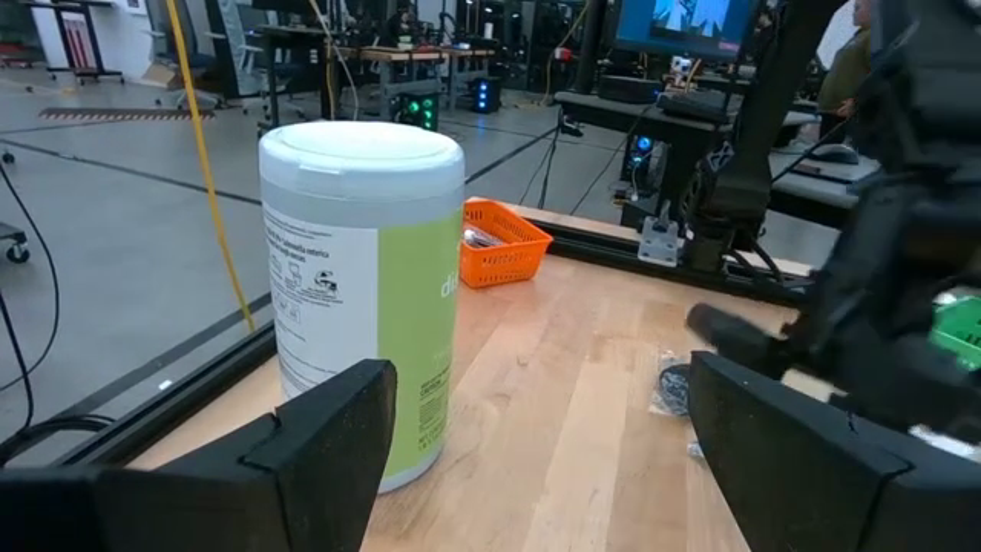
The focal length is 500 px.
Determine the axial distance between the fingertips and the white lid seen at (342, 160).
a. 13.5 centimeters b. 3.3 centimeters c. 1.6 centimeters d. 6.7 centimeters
a.
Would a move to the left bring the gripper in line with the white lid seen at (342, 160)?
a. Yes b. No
a.
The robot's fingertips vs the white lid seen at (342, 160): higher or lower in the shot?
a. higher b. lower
b.
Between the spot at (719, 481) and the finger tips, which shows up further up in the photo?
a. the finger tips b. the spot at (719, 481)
a.
